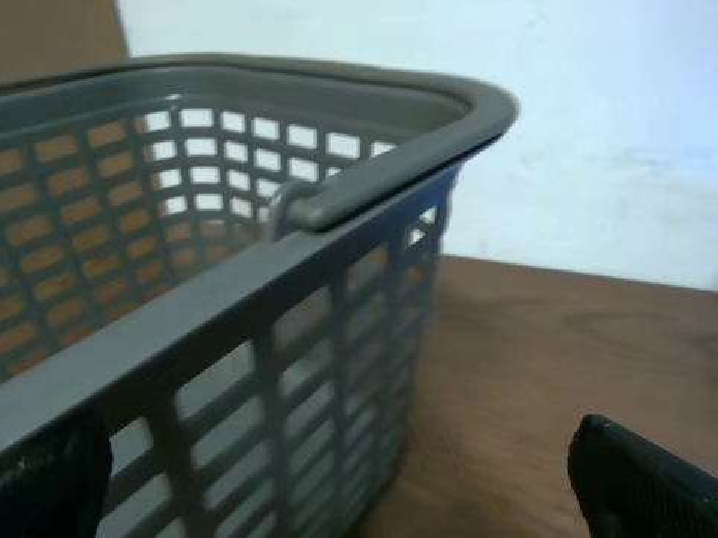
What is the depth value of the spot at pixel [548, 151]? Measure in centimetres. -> Estimated at 53.9 cm.
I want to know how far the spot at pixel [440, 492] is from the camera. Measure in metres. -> Its depth is about 0.357 m.
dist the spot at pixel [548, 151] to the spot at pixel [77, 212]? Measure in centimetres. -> Approximately 46.3 cm.
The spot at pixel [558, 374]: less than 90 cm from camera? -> yep
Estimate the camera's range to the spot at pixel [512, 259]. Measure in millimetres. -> Around 615 mm.
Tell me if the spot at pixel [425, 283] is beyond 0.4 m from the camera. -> nope
